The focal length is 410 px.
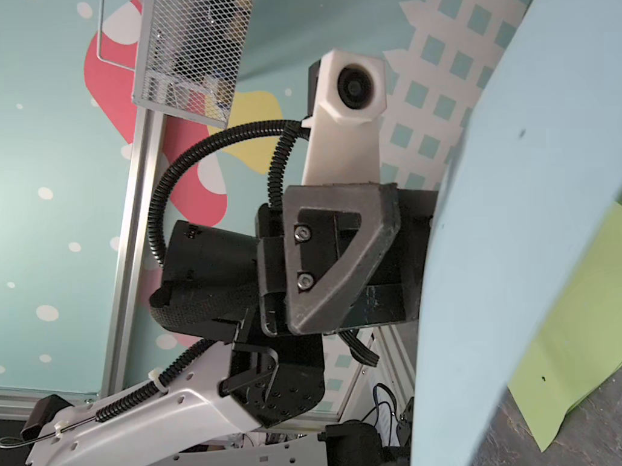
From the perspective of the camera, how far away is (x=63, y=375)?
2.441 ft

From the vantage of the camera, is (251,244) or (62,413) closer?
(251,244)

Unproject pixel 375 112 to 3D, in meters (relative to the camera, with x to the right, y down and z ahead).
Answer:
(0.037, -0.061, 0.225)

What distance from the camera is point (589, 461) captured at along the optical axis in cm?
27.8

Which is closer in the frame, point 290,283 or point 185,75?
point 290,283

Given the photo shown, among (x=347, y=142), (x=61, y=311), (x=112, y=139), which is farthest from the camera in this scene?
(x=61, y=311)

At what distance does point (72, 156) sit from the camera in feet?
2.01

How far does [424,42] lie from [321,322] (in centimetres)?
51.2

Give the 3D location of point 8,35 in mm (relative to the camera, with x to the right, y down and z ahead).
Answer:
(-324, -202, 558)

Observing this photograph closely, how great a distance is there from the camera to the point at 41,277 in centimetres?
67.6

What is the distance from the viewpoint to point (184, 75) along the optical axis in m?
0.45

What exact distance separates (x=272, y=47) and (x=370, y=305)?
1.491 ft

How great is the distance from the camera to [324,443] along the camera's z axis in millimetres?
443

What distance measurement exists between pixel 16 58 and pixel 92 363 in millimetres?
422

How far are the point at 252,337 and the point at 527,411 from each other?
0.889ft

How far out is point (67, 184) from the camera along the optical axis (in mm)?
626

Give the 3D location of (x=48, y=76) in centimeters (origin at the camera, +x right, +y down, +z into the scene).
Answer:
(-29.7, -16.9, 57.6)

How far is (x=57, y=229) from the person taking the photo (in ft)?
2.13

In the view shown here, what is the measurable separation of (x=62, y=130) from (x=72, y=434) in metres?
0.37

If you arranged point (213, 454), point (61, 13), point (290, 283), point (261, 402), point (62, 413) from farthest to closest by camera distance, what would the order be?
point (61, 13) → point (213, 454) → point (62, 413) → point (261, 402) → point (290, 283)

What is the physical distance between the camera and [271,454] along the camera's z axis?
43.7cm

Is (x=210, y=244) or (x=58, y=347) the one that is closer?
(x=210, y=244)

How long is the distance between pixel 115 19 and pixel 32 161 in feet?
0.66
